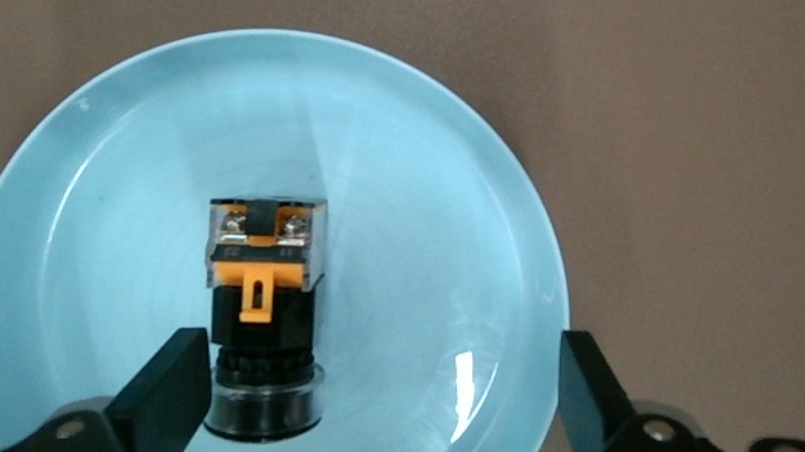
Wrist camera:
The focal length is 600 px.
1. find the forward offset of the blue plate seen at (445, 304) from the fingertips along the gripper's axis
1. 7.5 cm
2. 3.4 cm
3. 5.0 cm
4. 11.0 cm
2.
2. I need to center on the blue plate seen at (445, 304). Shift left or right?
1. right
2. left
1.
